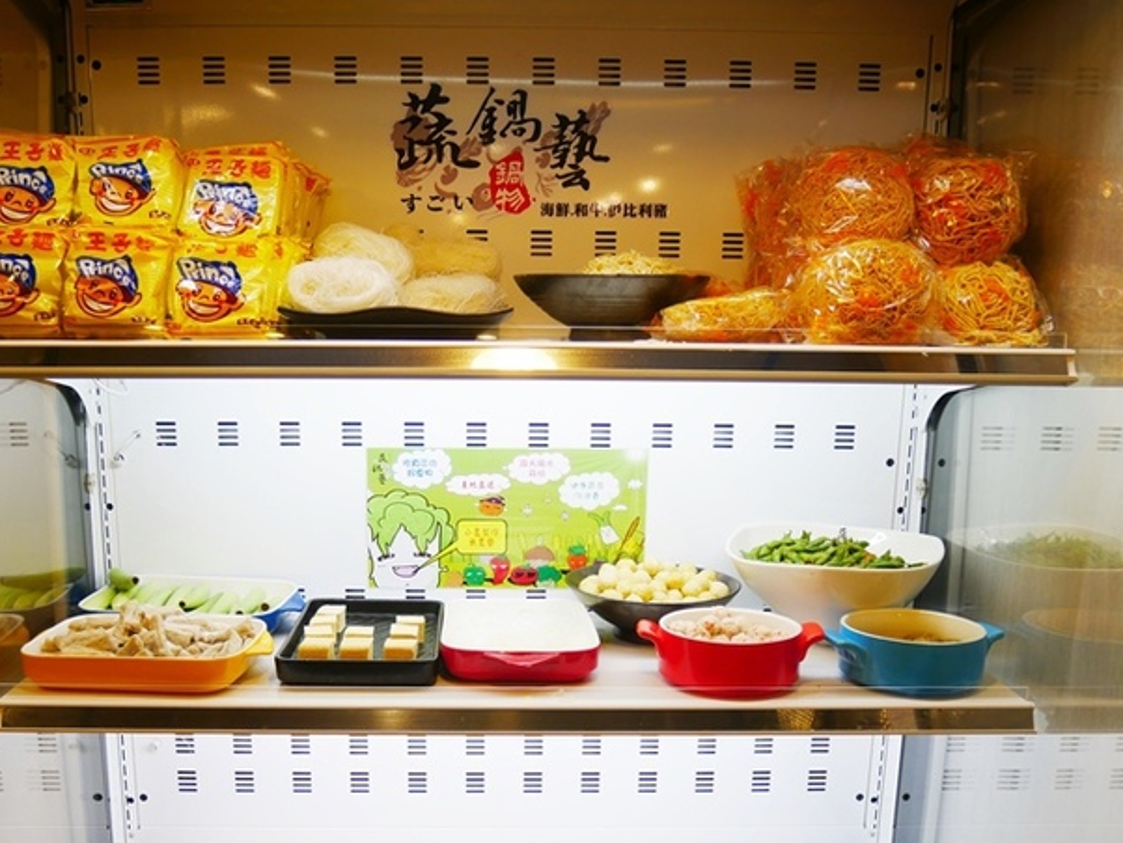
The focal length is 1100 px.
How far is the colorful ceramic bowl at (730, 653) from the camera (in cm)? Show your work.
Endpoints: (637, 633), (824, 633)
True size ≈ 23.0 cm
Apparent size = 824 - 637 = 187 px
Distance = focal length × true size / apparent size = 1100 × 23.0 / 187 = 135.3 cm
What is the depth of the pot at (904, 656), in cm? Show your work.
Endpoints: (826, 637), (988, 656)
True size ≈ 20.3 cm
Apparent size = √((988 - 826)² + (656 - 637)²) = 163 px
Distance = focal length × true size / apparent size = 1100 × 20.3 / 163 = 137.0 cm
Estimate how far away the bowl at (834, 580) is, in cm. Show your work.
Endpoints: (726, 551), (938, 568)
True size ≈ 27.8 cm
Apparent size = √((938 - 726)² + (568 - 551)²) = 213 px
Distance = focal length × true size / apparent size = 1100 × 27.8 / 213 = 143.6 cm
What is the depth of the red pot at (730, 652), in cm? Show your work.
Endpoints: (638, 633), (824, 633)
True size ≈ 23.0 cm
Apparent size = 824 - 638 = 186 px
Distance = focal length × true size / apparent size = 1100 × 23.0 / 186 = 136.0 cm
